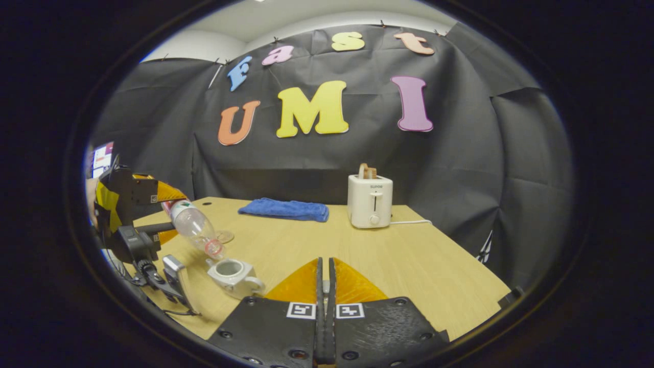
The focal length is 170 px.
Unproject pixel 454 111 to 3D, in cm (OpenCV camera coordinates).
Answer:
(53.8, -37.3, 45.6)

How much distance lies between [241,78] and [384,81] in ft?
3.04

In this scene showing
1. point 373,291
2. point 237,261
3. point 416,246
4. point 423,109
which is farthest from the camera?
point 423,109

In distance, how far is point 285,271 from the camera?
26.5 cm

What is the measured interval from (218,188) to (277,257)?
80.3 centimetres

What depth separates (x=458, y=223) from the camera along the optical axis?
0.53 meters

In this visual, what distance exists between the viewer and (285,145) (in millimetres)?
724

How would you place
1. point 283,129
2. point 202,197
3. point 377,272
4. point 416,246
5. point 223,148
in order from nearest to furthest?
point 377,272 < point 416,246 < point 283,129 < point 223,148 < point 202,197

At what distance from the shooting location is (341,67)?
597mm

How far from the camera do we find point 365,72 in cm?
56.6

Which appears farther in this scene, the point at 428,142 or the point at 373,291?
the point at 428,142

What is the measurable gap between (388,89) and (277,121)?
556 mm

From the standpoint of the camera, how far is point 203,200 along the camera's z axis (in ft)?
2.44

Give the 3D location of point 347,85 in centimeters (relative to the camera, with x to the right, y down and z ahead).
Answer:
(8.4, -53.7, 60.1)

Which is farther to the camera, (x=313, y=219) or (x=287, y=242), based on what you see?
(x=313, y=219)

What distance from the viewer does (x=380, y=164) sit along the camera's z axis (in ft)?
2.07

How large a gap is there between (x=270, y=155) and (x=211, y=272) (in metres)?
0.68

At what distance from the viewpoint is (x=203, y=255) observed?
26.3 cm

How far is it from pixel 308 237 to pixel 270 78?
975 mm

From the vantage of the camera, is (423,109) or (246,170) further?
(246,170)

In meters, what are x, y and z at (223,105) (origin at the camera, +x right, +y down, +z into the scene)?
(-0.730, -0.651, 0.797)

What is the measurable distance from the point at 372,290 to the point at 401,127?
641 millimetres

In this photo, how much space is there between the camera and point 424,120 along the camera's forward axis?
20.09 inches
